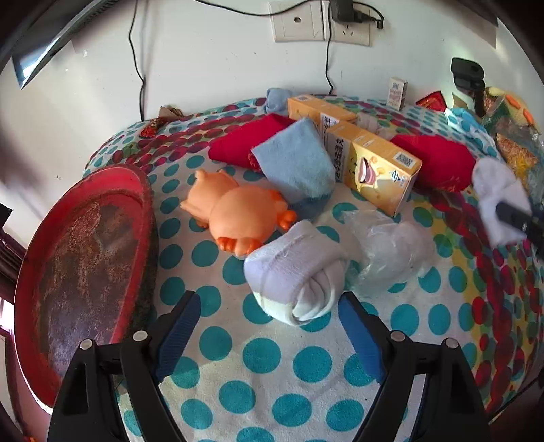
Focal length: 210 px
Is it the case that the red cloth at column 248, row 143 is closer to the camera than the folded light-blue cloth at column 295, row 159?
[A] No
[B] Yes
A
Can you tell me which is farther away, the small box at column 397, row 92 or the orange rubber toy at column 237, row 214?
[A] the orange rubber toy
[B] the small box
B
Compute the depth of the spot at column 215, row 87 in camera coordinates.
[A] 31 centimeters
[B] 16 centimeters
A
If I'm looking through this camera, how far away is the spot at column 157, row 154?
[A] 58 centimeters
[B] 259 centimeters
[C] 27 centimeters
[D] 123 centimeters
C
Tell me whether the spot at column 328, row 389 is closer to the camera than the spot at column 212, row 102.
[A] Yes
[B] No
A
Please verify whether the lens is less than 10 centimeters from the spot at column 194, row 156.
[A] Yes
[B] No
B
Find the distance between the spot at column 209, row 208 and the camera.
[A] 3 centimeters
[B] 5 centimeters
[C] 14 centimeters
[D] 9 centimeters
C
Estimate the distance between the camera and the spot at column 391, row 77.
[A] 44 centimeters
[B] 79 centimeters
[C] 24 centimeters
C
